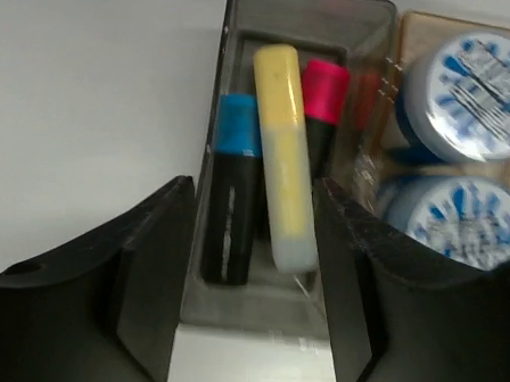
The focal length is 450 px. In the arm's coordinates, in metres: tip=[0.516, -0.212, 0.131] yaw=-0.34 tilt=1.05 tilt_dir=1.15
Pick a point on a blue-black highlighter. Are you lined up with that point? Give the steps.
Blue-black highlighter: at (237, 176)
Spot straight below the gripper: (237, 193)
Gap right in the picture ≈ 0.000 m
Gap up in the picture ≈ 0.009 m
Picture right, in the arm's axes = (cos(yaw), sin(yaw)) = (cos(-0.34), sin(-0.34)) = (0.943, -0.333)
Picture up, in the arm's axes = (-sin(yaw), cos(yaw)) = (0.333, 0.943)
Move = gap right · picture right + gap up · picture up = 0.000 · (0.943, -0.333) + 0.009 · (0.333, 0.943) = (0.003, 0.008) m
New position = tip + move = (0.516, -0.212) + (0.003, 0.008) = (0.519, -0.204) m
Distance to move = √(0.003² + 0.008²) = 0.009 m
Lined up (within 0.02 m)? 0.009 < 0.02, so yes
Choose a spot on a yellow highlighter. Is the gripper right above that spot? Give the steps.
Yellow highlighter: at (274, 61)
Spot straight below the gripper: (237, 193)
Gap right in the picture ≈ 0.018 m
Gap up in the picture ≈ 0.068 m
Picture right, in the arm's axes = (cos(yaw), sin(yaw)) = (cos(-0.34), sin(-0.34)) = (0.943, -0.333)
Picture up, in the arm's axes = (-sin(yaw), cos(yaw)) = (0.333, 0.943)
Move = gap right · picture right + gap up · picture up = 0.018 · (0.943, -0.333) + 0.068 · (0.333, 0.943) = (0.040, 0.058) m
New position = tip + move = (0.516, -0.212) + (0.040, 0.058) = (0.556, -0.154) m
Distance to move = √(0.040² + 0.058²) = 0.070 m
Lined up (within 0.02 m)? 0.070 ≥ 0.02, so no
